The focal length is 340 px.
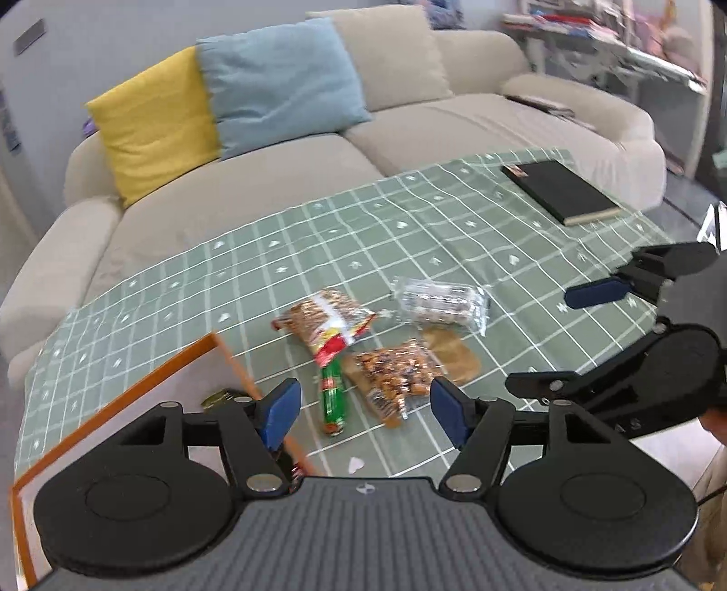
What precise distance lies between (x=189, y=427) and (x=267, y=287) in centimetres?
37.7

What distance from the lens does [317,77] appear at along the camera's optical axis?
0.791 metres

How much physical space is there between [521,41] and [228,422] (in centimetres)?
181.5

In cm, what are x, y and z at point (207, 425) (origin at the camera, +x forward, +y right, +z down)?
(8.5, -4.5, 3.4)

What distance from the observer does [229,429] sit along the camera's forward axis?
81 mm

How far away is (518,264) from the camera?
1.327 ft

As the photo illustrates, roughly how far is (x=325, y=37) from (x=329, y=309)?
90.6 cm

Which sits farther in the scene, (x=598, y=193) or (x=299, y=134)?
(x=299, y=134)

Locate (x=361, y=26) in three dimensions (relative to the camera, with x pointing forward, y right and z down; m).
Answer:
(0.816, -0.009, -0.886)

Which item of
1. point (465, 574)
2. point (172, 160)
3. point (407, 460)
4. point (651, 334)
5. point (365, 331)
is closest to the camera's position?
point (465, 574)

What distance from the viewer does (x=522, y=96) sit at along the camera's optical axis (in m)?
0.916

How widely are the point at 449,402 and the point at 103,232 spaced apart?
39.80 inches

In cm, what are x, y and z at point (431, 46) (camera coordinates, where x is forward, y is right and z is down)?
(90.7, 23.2, -89.1)

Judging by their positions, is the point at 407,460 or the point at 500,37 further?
the point at 500,37

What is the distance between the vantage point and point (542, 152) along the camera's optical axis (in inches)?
25.11

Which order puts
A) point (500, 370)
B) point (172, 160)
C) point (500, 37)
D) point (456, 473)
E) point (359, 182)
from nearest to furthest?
point (456, 473) < point (500, 370) < point (359, 182) < point (172, 160) < point (500, 37)

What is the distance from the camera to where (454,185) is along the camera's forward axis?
571 mm

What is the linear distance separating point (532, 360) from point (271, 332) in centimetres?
29.2

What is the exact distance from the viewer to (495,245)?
437 mm

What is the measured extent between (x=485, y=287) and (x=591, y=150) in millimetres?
679

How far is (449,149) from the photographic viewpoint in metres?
0.677

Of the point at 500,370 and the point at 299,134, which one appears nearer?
the point at 500,370

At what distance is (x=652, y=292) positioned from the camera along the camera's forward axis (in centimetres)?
14.1
